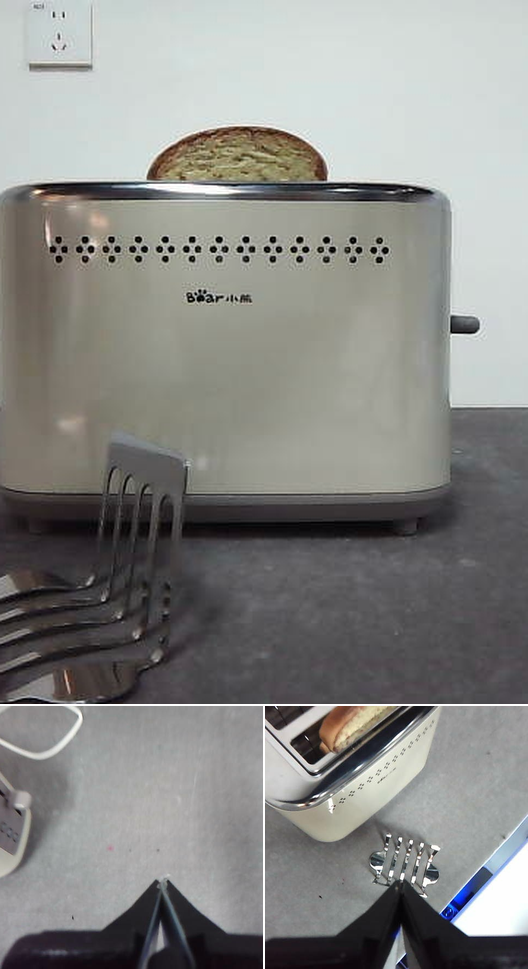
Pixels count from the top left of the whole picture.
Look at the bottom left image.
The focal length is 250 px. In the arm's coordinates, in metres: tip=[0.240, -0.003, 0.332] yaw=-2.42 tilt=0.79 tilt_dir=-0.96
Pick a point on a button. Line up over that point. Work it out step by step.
Button: pixel (20, 798)
Going straight down, the gripper lands at: (142, 924)
Gap right in the image ≈ -0.178 m
Gap up in the image ≈ 0.151 m
Image right, in the arm's axes = (cos(yaw), sin(yaw)) = (cos(-2.42), sin(-2.42)) = (-0.751, -0.661)
Image up, in the arm's axes = (-sin(yaw), cos(yaw)) = (0.661, -0.751)
Move = gap right × image right + gap up × image up = -0.178 × (-0.751, -0.661) + 0.151 × (0.661, -0.751) = (0.233, 0.004) m
Goal = tip + move = (0.240, -0.003) + (0.233, 0.004) = (0.473, 0.001) m
Length of the move = √(0.233² + 0.004²) = 0.233 m
Already lined up (within 0.02 m)? 0.233 ≥ 0.02, so no
